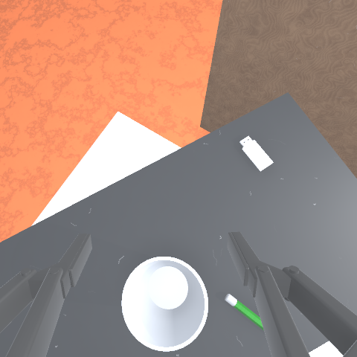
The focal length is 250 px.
The distance from the pencil at [244, 310] to the plug at [256, 153] is 186 mm.
The distance from the point at [161, 193] to the point at [76, 156] is 831 mm.
The distance from the cup at [164, 303] to the point at [231, 138] is 225 mm.
